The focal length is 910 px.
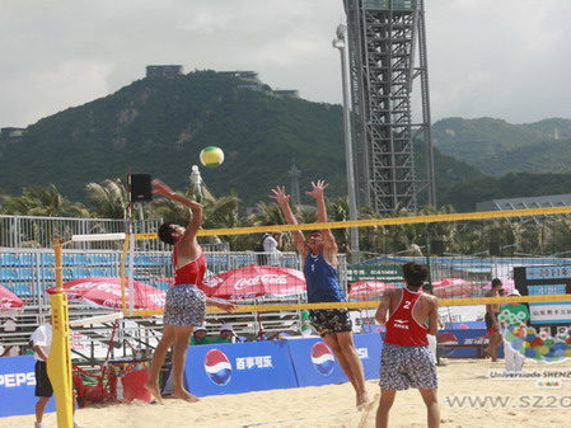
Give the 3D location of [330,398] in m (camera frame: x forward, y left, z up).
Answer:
(11.70, -0.57, -2.36)

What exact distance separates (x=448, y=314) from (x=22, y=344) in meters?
11.9

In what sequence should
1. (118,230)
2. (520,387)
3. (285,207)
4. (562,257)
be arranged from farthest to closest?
(118,230) > (562,257) > (520,387) > (285,207)

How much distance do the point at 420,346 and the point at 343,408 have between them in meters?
3.75

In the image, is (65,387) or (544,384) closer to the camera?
(65,387)

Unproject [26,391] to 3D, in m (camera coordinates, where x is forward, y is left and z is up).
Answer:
(11.29, 3.21, -2.20)

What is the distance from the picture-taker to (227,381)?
41.2ft

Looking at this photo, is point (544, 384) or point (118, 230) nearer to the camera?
point (544, 384)

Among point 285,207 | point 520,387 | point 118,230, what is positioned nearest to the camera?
point 285,207

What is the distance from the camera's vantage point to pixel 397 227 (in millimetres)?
41080

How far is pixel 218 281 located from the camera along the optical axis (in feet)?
45.7

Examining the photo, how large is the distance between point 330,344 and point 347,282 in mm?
9233

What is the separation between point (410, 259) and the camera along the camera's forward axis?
735 inches

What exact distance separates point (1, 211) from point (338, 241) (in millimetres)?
12285

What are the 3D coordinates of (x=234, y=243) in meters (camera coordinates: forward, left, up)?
(30.96, 1.73, -0.99)

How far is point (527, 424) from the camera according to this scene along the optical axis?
27.6 ft

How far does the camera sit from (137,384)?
12.0 metres

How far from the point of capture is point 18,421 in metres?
10.7

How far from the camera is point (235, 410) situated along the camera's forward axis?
1068cm

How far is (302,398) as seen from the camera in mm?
11782

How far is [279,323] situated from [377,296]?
3254 millimetres

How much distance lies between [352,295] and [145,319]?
11.4 feet

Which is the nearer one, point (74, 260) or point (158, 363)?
point (158, 363)
